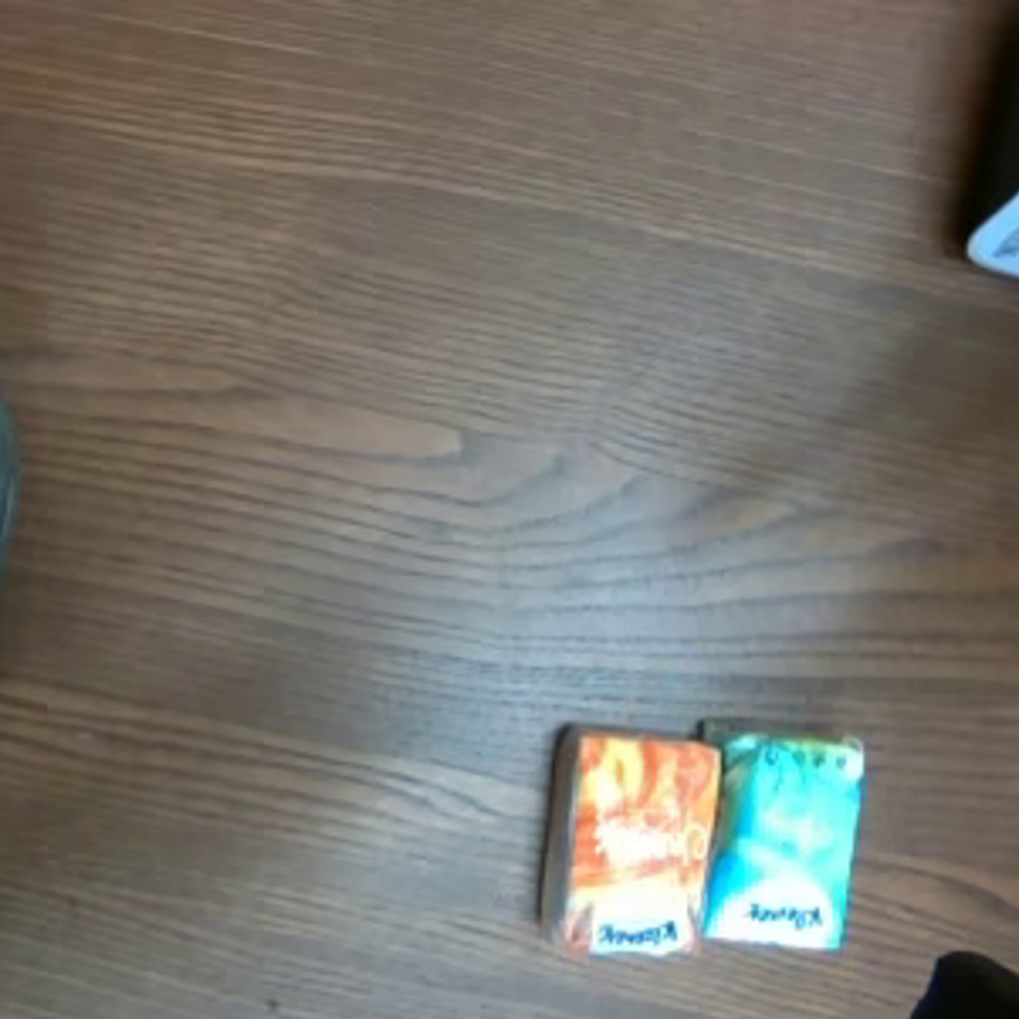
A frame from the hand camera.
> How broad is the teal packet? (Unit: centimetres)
I'd put it at 4.7 centimetres.
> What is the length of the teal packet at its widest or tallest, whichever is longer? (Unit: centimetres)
7.2 centimetres, roughly.
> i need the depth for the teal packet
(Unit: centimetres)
Its depth is about 37.7 centimetres.
